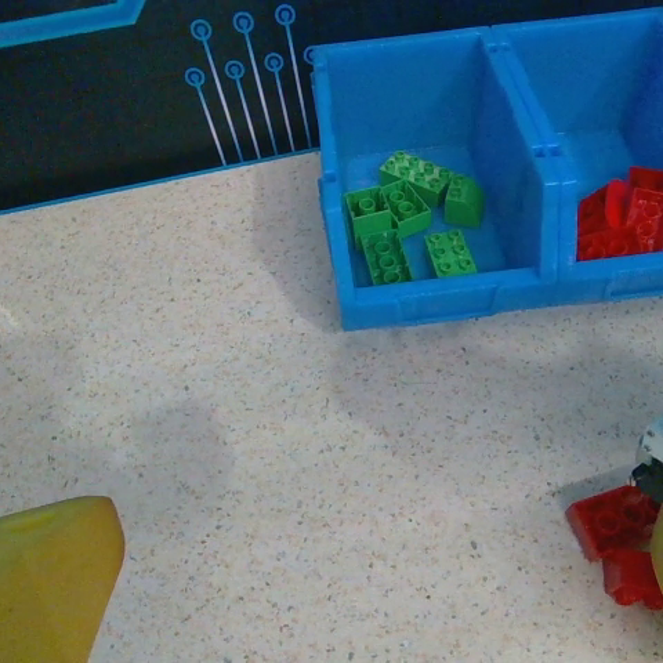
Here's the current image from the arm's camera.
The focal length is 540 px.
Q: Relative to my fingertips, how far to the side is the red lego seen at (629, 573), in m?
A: 0.136 m right
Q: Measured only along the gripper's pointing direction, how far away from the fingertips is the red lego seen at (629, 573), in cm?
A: About 13.6 cm
